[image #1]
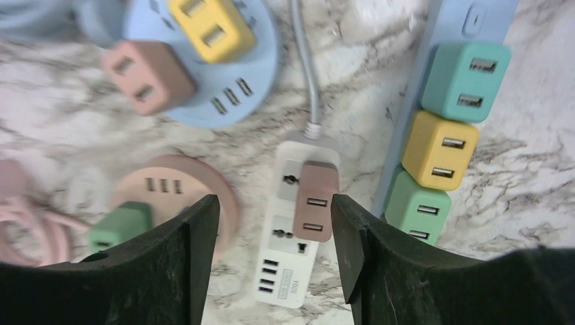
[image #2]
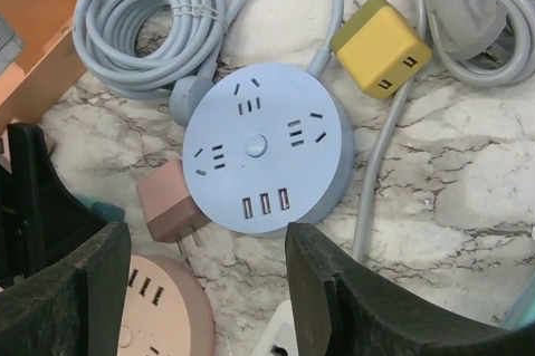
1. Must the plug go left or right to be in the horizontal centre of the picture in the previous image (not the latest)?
left
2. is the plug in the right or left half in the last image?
right
